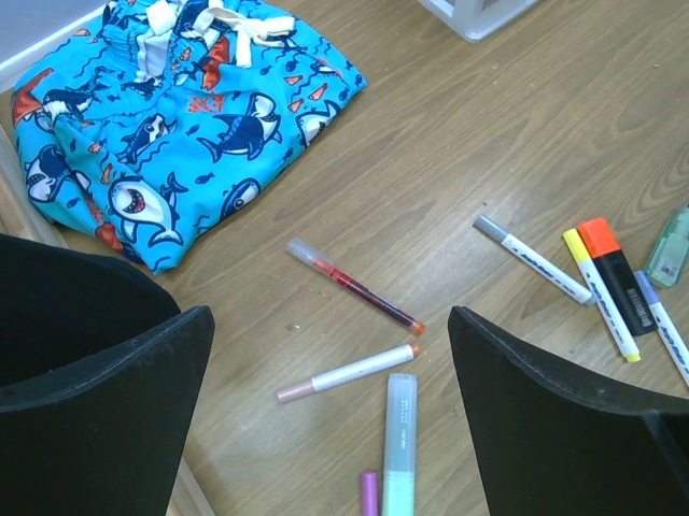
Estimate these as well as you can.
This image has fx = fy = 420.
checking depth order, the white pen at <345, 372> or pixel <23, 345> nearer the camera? pixel <23, 345>
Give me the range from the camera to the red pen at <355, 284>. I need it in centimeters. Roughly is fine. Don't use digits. thirty-seven centimetres
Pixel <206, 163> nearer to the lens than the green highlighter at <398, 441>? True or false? false
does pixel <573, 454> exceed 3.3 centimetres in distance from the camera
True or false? true
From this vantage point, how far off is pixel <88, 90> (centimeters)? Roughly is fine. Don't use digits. forty-three centimetres
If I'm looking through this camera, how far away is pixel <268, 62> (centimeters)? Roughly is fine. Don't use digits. thirty-nine centimetres
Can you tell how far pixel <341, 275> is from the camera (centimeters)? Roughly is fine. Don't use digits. thirty-seven centimetres
